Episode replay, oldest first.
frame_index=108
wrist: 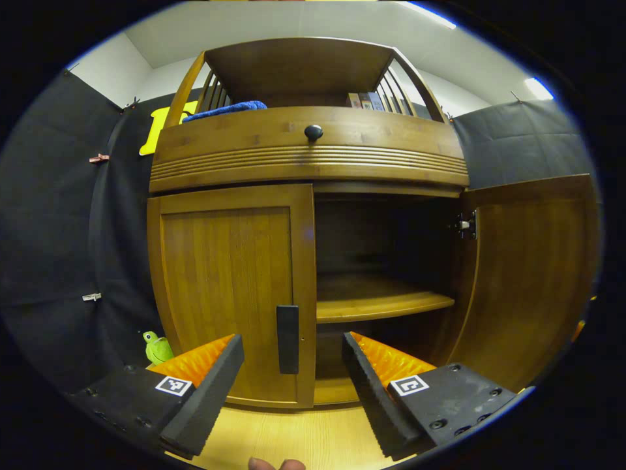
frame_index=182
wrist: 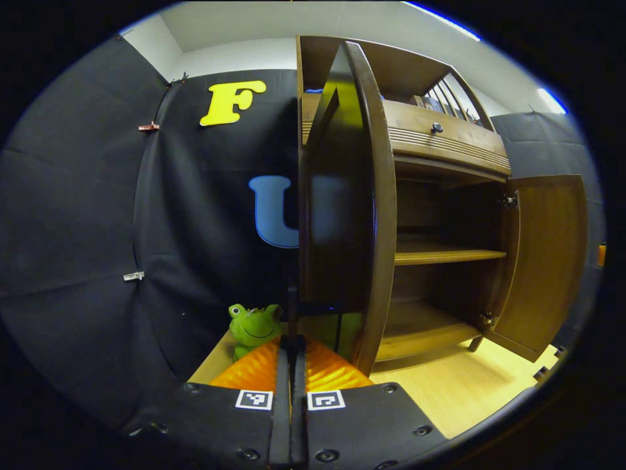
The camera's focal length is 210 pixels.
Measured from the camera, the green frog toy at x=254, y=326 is 457 millimetres away.
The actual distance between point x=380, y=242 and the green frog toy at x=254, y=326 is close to 466 millimetres.
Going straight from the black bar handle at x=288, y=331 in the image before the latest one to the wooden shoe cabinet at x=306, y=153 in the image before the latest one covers 287 millimetres.
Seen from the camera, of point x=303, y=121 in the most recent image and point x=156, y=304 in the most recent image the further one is point x=156, y=304 in the most recent image.
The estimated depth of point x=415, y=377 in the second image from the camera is 359 millimetres.
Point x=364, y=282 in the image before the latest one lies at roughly 499 millimetres from the camera.
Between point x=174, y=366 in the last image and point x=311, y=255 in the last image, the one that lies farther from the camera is point x=174, y=366 in the last image.
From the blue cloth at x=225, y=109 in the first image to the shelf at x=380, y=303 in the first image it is 524 millimetres.
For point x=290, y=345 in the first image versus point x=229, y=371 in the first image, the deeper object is point x=290, y=345 in the first image.
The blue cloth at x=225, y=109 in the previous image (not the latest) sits 325 millimetres from the camera.
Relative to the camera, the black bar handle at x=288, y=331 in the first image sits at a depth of 251 millimetres.
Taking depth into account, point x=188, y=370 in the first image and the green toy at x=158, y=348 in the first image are 521 millimetres apart.
